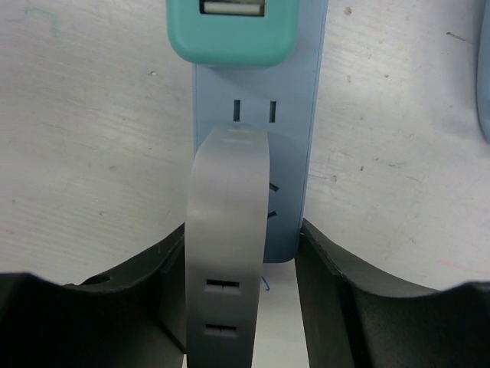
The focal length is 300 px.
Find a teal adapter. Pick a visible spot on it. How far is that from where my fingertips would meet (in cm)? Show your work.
Where the fingertips would meet: pixel (248, 225), depth ≈ 14.9 cm
Teal adapter: pixel (217, 32), depth ≈ 7.5 cm
Ahead = object depth − fingertip depth = 7.5 − 14.9 = -7.4 cm
Right of the fingertips ≈ -0.7 cm
Down from the fingertips ≈ -5.7 cm
Total distance = √(ahead² + right² + down²) = √((-7.4)² + (-0.7)² + (-5.7)²) = 9.4 cm
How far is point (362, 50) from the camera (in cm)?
12.6
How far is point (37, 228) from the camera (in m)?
0.152
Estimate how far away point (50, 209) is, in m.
0.149
